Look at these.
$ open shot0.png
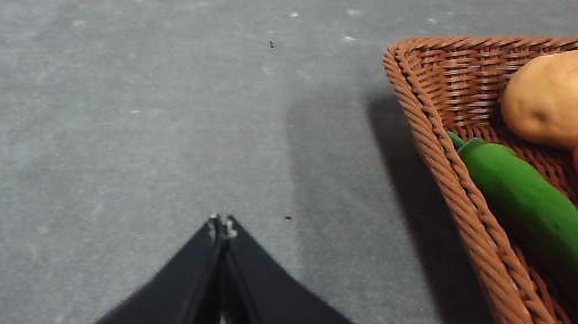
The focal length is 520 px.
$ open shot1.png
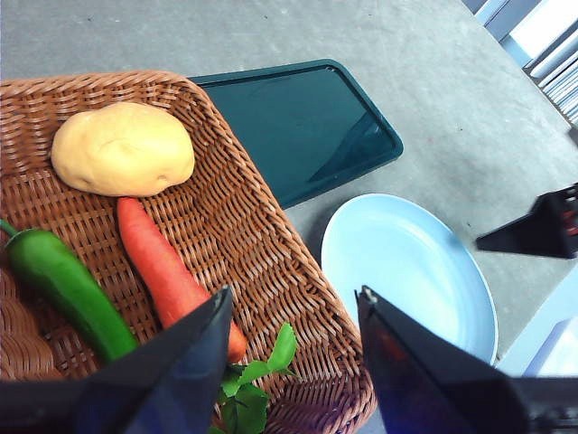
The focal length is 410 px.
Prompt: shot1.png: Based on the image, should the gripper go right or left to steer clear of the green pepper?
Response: Right.

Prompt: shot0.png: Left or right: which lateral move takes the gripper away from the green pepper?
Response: Left.

